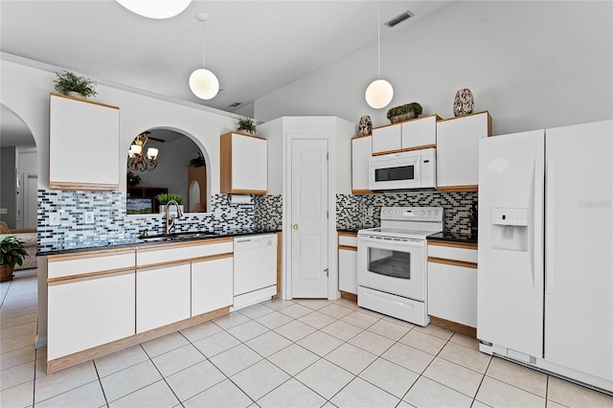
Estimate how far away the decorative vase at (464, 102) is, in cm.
284.2
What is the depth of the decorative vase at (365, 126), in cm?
373.1
